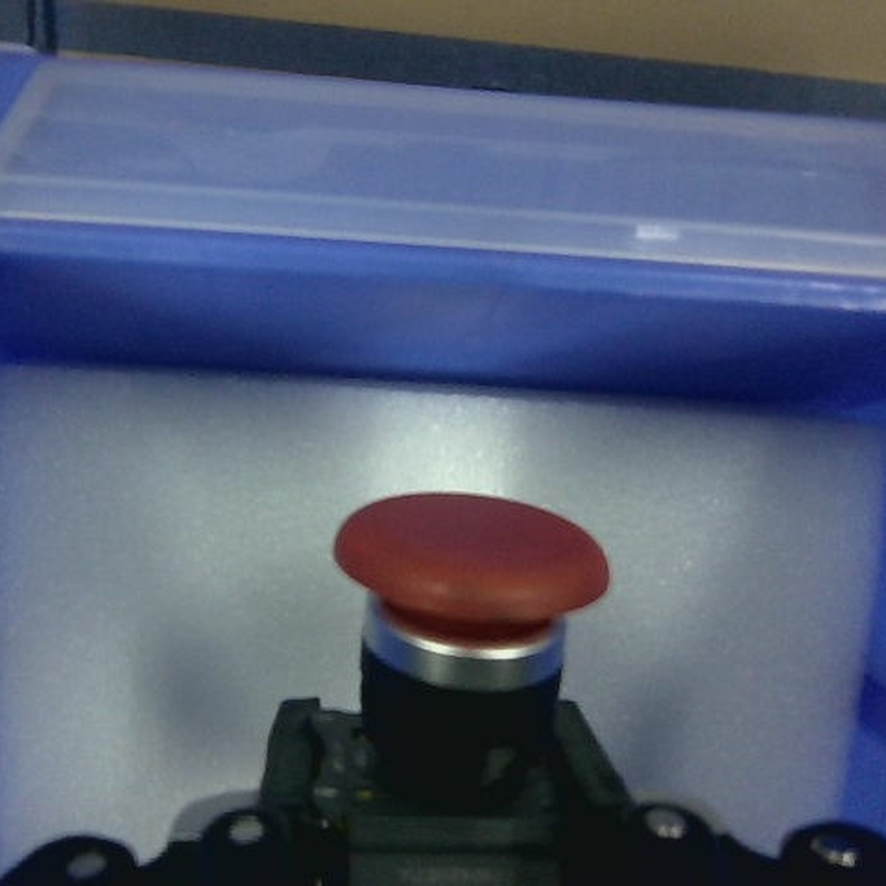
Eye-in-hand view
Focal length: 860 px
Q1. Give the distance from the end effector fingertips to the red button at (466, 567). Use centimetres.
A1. 5.3 centimetres in a straight line.

